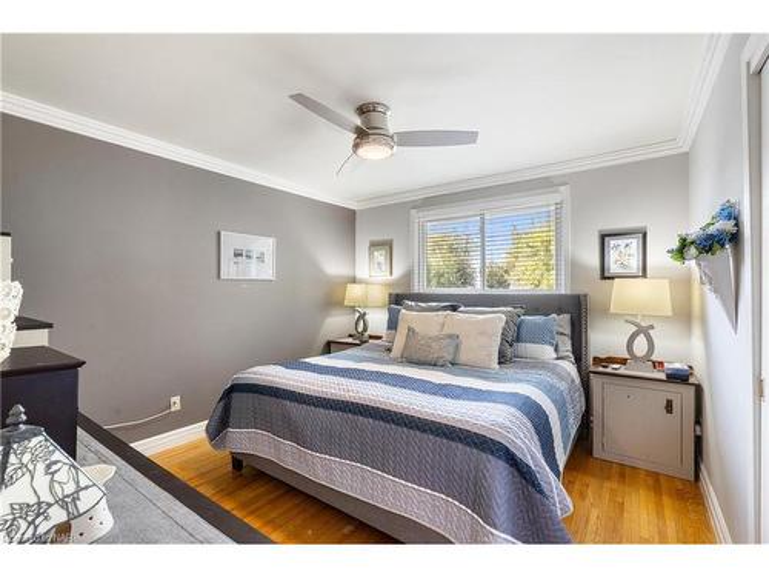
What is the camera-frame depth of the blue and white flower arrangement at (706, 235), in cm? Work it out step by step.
Opposite edges: (669, 257), (738, 207)
Physical size parallel to the image plane ≈ 36.0 cm
Apparent size = √((738 − 669)² + (257 − 207)²) = 85 px
Focal length ≈ 360 px
Distance from the camera = focal length × physical size / apparent size = 360 × 36.0 / 85 = 152.5 cm
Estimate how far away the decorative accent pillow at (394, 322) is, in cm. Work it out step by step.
Opposite edges: (395, 304), (386, 342)
Physical size parallel to the image plane ≈ 38.0 cm
Apparent size = √((395 − 386)² + (342 − 304)²) = 39 px
Distance from the camera = focal length × physical size / apparent size = 360 × 38.0 / 39 = 350.8 cm
